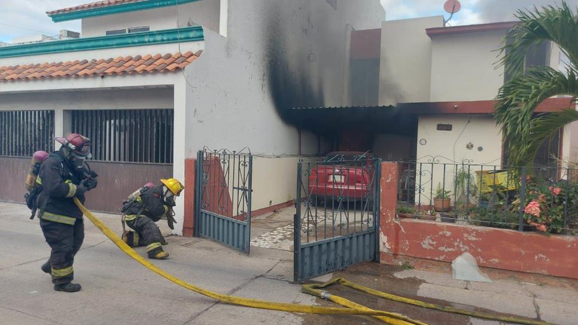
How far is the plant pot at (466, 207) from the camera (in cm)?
595.7
